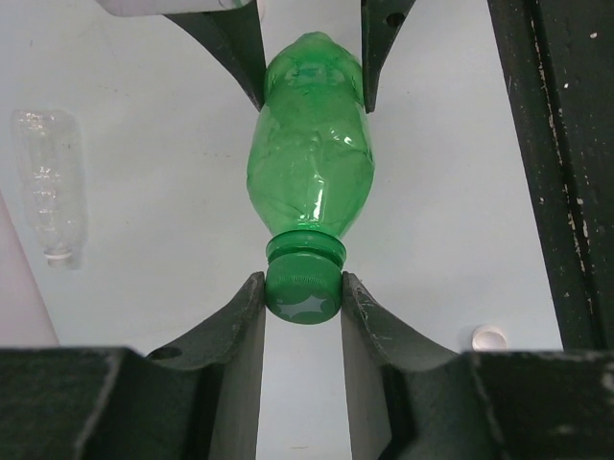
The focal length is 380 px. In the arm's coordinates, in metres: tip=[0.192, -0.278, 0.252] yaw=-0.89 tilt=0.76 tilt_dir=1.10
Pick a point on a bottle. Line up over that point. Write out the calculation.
Bottle: at (310, 167)
Spot straight below the gripper: (305, 277)
Error right in the image ~ -0.003 m
Error up in the image ~ 0.042 m
Image right, in the arm's axes = (cos(yaw), sin(yaw)) = (cos(-0.89), sin(-0.89)) = (0.629, -0.777)
Image up, in the arm's axes = (-sin(yaw), cos(yaw)) = (0.777, 0.629)
Move = error right * image right + error up * image up = -0.003 * (0.629, -0.777) + 0.042 * (0.777, 0.629) = (0.031, 0.029) m
Goal = tip + move = (0.192, -0.278) + (0.031, 0.029) = (0.223, -0.249) m
Length of the move = sqrt(0.031**2 + 0.029**2) = 0.042 m
Already lined up (within 0.02 m)? 0.042 >= 0.02, so no
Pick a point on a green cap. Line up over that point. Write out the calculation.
Green cap: at (303, 278)
Spot straight below the gripper: (305, 277)
Error right in the image ~ 0.005 m
Error up in the image ~ 0.005 m
Image right, in the arm's axes = (cos(yaw), sin(yaw)) = (cos(-0.89), sin(-0.89)) = (0.629, -0.777)
Image up, in the arm's axes = (-sin(yaw), cos(yaw)) = (0.777, 0.629)
Move = error right * image right + error up * image up = 0.005 * (0.629, -0.777) + 0.005 * (0.777, 0.629) = (0.007, -0.001) m
Goal = tip + move = (0.192, -0.278) + (0.007, -0.001) = (0.199, -0.279) m
Length of the move = sqrt(0.007**2 + (-0.001)**2) = 0.007 m
Already lined up (within 0.02 m)? 0.007 < 0.02, so yes
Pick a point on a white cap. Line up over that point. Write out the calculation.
White cap: at (489, 337)
Spot straight below the gripper: (305, 277)
Error right in the image ~ 0.096 m
Error up in the image ~ -0.126 m
Image right, in the arm's axes = (cos(yaw), sin(yaw)) = (cos(-0.89), sin(-0.89)) = (0.629, -0.777)
Image up, in the arm's axes = (-sin(yaw), cos(yaw)) = (0.777, 0.629)
Move = error right * image right + error up * image up = 0.096 * (0.629, -0.777) + (-0.126) * (0.777, 0.629) = (-0.038, -0.154) m
Goal = tip + move = (0.192, -0.278) + (-0.038, -0.154) = (0.154, -0.432) m
Length of the move = sqrt((-0.038)**2 + (-0.154)**2) = 0.159 m
Already lined up (within 0.02 m)? 0.159 >= 0.02, so no
